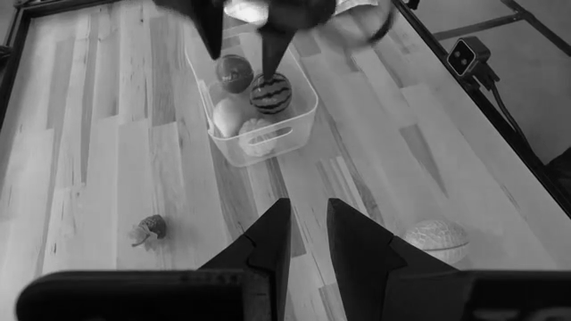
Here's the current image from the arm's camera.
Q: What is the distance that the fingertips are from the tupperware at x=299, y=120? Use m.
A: Approximately 0.249 m.
